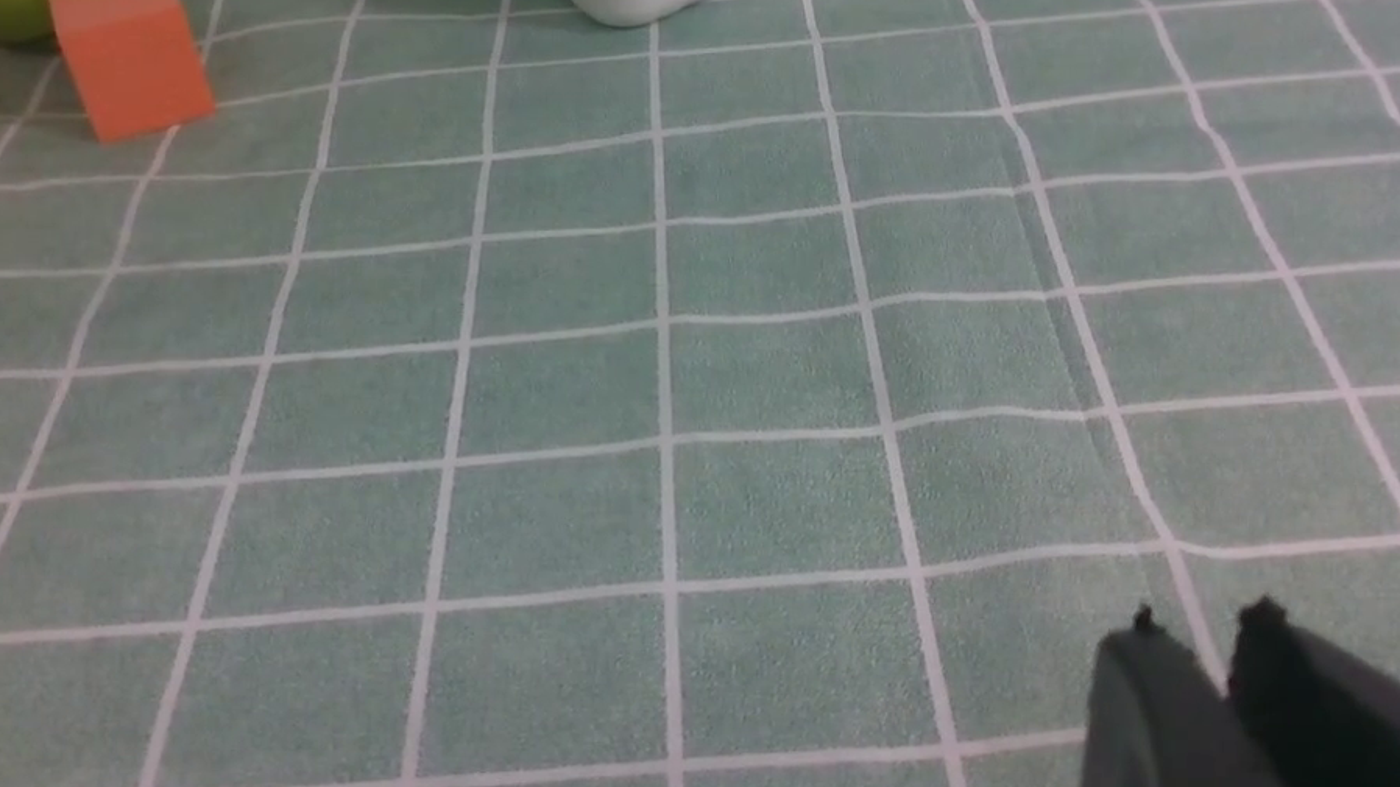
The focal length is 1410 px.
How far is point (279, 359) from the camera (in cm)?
33.8
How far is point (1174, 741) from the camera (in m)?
0.098
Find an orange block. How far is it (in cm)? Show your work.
Pixel: (119, 10)
Edges: (71, 71), (191, 32)
Apparent span = sqrt((191 - 71)**2 + (71 - 32)**2) = 126 px
Physical span ~ 3.5 cm
Distance = focal length * physical span / apparent span = 1410 * 3.5 / 126 = 39.2 cm
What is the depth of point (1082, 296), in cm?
31.9
